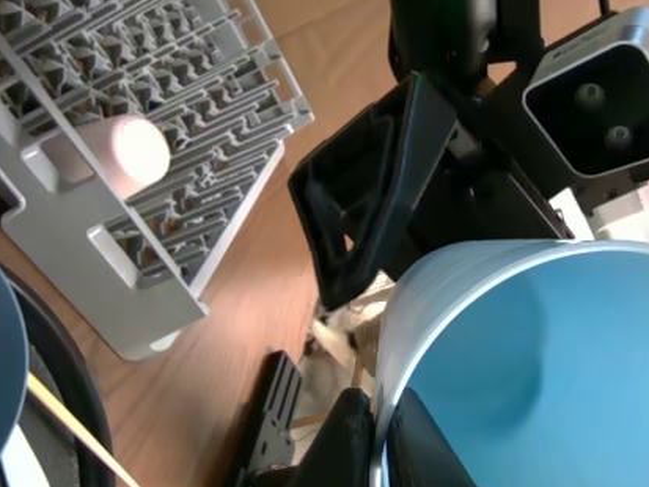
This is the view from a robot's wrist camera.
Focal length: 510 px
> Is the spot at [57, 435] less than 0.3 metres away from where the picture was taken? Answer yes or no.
no
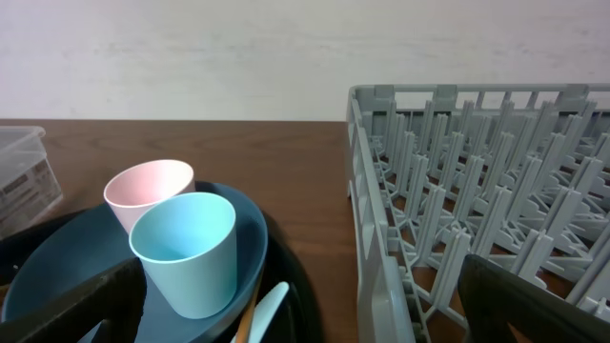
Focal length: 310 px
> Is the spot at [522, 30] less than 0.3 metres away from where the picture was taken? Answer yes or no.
no
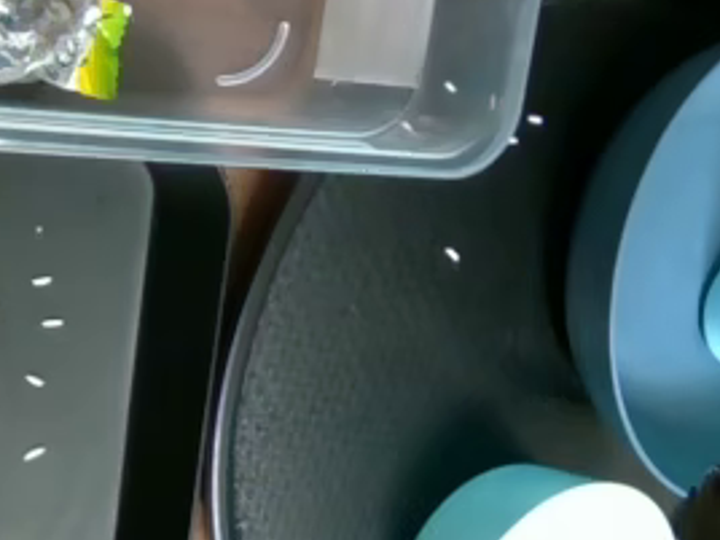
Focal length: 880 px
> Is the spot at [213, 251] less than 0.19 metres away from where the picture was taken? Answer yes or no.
no
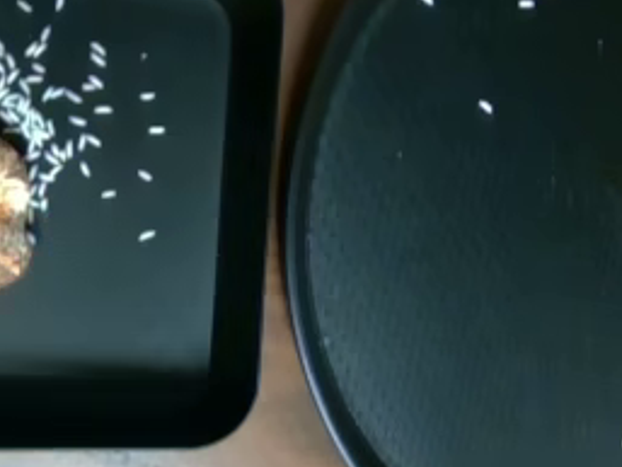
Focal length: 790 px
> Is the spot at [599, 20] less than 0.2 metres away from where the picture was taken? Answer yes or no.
no
